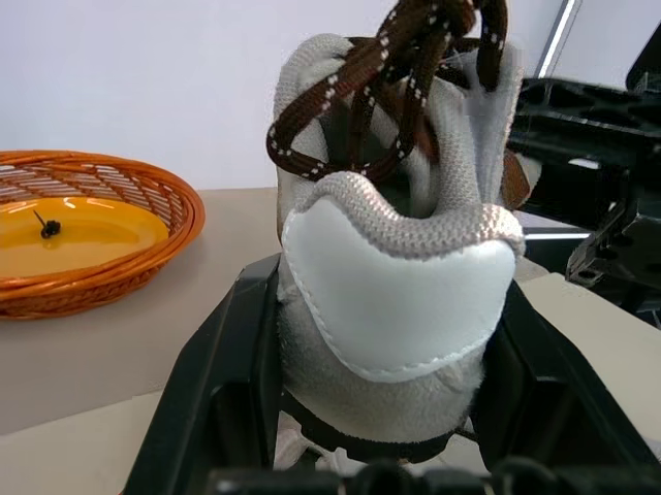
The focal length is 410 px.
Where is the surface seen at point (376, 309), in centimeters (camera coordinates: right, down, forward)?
(0.7, 0.9, 6.2)

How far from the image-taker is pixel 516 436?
6.4 cm

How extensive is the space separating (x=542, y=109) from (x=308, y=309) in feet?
0.27

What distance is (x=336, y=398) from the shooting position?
7.4 cm

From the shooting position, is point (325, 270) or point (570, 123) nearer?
point (325, 270)

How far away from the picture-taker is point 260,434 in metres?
0.06

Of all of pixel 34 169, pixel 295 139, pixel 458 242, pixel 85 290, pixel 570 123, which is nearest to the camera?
pixel 458 242

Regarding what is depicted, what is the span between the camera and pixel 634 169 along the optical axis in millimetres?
104

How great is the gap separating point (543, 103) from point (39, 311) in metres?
0.38

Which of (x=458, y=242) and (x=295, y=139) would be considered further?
(x=295, y=139)

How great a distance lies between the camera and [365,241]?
0.06m

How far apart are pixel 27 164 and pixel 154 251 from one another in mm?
180

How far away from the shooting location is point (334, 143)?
8.1cm

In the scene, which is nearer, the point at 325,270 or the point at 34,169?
the point at 325,270

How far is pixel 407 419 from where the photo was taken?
71mm

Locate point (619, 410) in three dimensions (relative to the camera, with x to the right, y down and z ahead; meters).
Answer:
(0.044, 0.025, 0.061)

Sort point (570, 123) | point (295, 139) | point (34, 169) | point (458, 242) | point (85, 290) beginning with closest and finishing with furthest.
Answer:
point (458, 242)
point (295, 139)
point (570, 123)
point (85, 290)
point (34, 169)

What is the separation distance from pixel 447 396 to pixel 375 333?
0.02 m

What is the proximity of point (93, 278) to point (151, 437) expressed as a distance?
0.921ft

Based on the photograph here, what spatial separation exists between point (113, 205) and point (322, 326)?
448mm

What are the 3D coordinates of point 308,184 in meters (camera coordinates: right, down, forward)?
(-0.004, -0.012, 0.077)

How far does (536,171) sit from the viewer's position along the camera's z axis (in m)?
0.11

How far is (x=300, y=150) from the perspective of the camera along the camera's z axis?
0.255 ft
